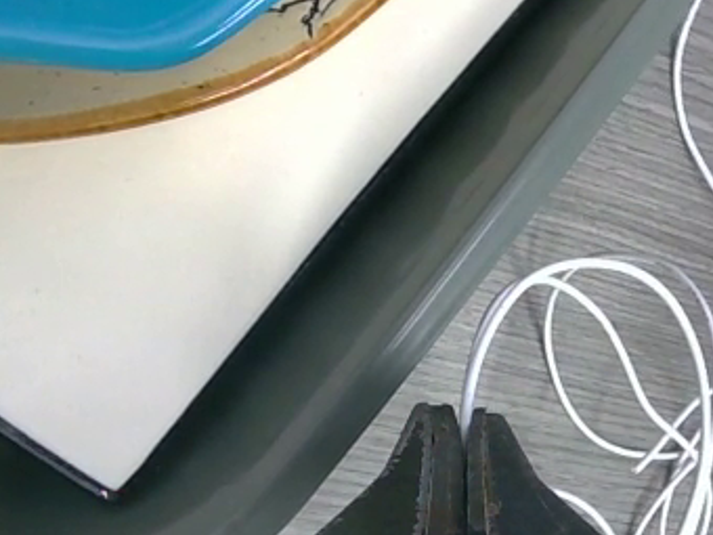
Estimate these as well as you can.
Query: So how far away from us is the point at (309, 456) in this picture in mm? Reply in plain English.
Result: The point at (309, 456) sits 137mm from the camera.
Query: Depth to the point at (89, 418), please. Report lengths in mm. Reply in plain English.
Result: The z-distance from the camera to the point at (89, 418) is 151mm.
Query: depth of the point at (28, 246)
Report lengths in mm. Reply in plain English.
Result: The depth of the point at (28, 246) is 146mm.
Query: How much is the distance from the point at (143, 210) to the point at (28, 246) in mm? Reply in plain English.
Result: Taking depth into account, the point at (143, 210) and the point at (28, 246) are 19mm apart.
Query: What distance separates the point at (143, 210) from the camera in mm? Reply in plain English.
Result: The point at (143, 210) sits 148mm from the camera.
Query: So how far is the point at (89, 418) from the point at (309, 456) in mm? Reply in plain English.
Result: A string stretched from the point at (89, 418) to the point at (309, 456) would measure 42mm.
